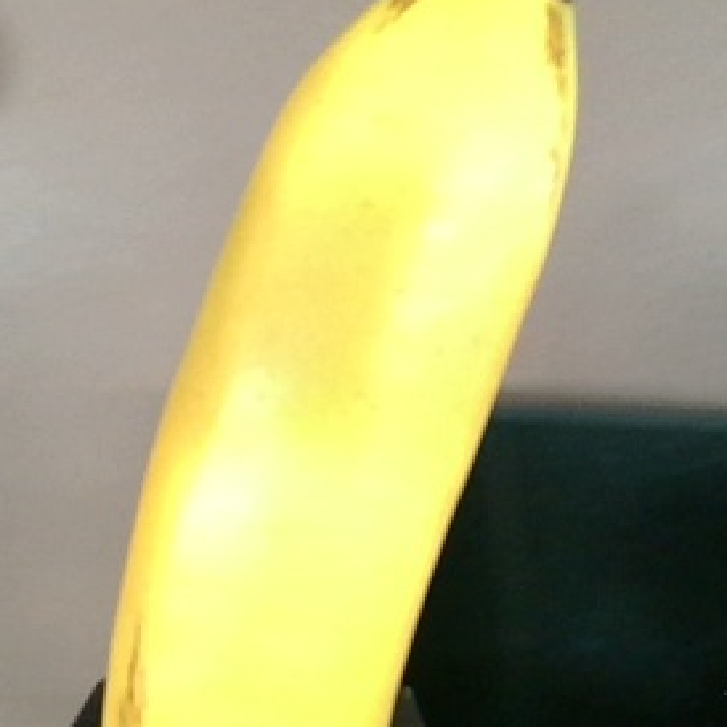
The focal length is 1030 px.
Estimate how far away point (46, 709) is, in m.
0.407
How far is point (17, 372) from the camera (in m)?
0.391
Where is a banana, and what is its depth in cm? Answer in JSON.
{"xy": [335, 452], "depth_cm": 11.2}
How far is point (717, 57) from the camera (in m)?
0.366
